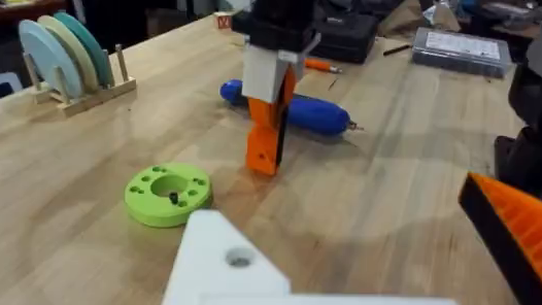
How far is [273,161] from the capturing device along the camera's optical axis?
1.440 feet

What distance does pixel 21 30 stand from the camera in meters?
0.533

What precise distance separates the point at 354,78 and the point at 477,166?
299mm

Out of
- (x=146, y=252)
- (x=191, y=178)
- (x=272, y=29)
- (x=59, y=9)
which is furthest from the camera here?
(x=59, y=9)

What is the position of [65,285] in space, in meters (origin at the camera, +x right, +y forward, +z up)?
(-0.173, 0.323, -0.113)

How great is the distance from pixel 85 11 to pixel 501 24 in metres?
2.449

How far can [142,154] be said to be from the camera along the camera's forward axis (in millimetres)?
484

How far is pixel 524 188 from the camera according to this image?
0.418 metres

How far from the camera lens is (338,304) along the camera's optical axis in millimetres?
102

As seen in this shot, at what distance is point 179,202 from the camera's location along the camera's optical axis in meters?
0.385

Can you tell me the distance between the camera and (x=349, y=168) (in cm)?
47.8

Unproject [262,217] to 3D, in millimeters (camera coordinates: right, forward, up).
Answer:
(-9, 399, -70)

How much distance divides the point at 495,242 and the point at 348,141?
363 mm

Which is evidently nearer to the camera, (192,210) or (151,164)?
(192,210)

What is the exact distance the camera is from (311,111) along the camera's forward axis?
521 mm

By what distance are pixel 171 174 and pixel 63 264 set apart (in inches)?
5.27

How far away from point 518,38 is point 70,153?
1.546 metres

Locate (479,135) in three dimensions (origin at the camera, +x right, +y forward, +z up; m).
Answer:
(0.322, 0.564, 0.026)

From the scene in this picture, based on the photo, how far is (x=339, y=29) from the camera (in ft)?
2.560

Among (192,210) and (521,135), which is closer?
(192,210)

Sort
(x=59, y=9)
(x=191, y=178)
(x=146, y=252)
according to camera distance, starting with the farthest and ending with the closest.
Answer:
(x=59, y=9)
(x=191, y=178)
(x=146, y=252)

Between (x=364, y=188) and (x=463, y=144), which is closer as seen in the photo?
(x=364, y=188)

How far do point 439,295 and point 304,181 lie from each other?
7.54 inches
